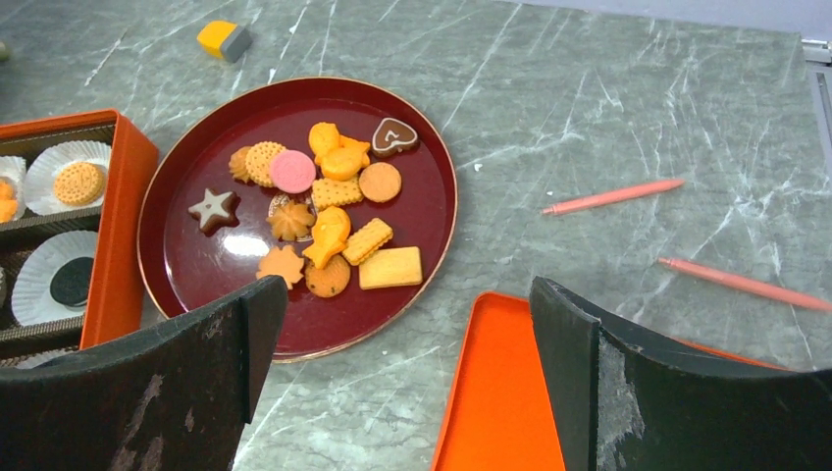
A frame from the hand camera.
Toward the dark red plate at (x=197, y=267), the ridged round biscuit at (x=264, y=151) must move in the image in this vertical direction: down.
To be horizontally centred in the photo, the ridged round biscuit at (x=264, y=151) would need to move right.
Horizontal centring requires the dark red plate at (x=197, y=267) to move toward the right.
